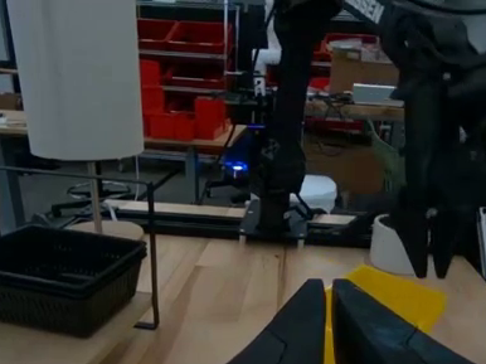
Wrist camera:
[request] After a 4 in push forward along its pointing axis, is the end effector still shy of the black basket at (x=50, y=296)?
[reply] Yes.
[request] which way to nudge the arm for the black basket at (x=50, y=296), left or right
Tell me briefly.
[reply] Left, I think.
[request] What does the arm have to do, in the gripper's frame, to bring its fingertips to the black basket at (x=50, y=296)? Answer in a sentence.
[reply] Move the gripper 9.2 in left, 4.9 in down and 8.9 in forward.
